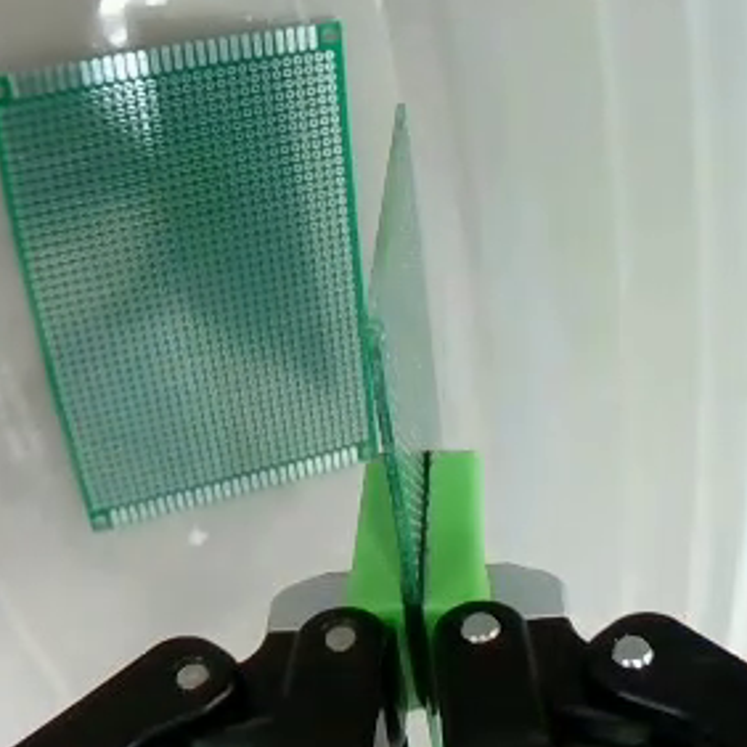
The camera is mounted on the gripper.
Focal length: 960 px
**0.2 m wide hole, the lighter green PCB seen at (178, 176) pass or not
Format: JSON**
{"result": true}

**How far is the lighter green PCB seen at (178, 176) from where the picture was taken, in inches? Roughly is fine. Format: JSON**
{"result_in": 9}

